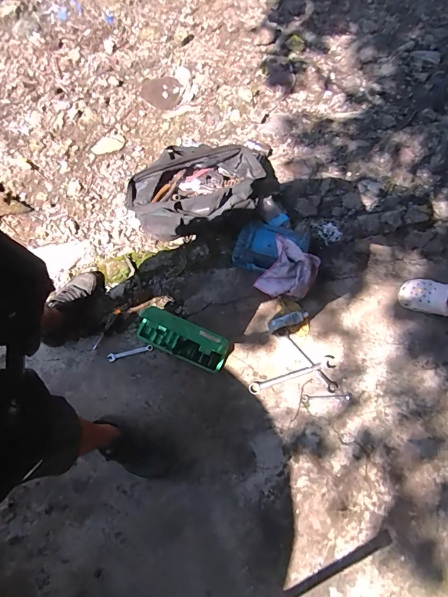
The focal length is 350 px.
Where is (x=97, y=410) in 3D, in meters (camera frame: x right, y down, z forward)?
(-0.391, 0.348, 1.093)

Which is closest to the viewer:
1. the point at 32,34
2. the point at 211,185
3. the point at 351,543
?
the point at 351,543

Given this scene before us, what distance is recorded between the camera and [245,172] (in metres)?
1.292

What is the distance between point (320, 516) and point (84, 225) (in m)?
1.261

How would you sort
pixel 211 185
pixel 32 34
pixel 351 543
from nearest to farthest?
1. pixel 351 543
2. pixel 211 185
3. pixel 32 34

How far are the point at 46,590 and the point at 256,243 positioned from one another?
1187mm

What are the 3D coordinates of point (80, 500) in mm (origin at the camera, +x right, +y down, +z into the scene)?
(-425, 596, 1045)

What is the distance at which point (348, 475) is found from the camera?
3.477 feet

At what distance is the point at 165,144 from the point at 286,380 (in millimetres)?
1027

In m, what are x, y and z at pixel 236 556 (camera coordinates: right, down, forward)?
(0.034, 0.735, 1.006)

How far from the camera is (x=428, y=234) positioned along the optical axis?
1256 mm

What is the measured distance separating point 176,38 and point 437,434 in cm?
184.7

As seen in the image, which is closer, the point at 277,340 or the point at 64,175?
the point at 277,340

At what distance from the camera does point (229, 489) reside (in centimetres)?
104.6

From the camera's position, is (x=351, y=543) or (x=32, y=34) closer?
(x=351, y=543)

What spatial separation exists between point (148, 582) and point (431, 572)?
80.1cm

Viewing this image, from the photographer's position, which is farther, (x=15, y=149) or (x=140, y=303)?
(x=15, y=149)

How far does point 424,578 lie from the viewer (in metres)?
0.999

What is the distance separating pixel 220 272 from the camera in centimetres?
121.2

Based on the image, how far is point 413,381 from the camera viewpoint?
1.124m

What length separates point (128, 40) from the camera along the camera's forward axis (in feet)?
5.174

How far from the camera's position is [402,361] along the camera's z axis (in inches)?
44.95

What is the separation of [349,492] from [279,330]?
0.522 m
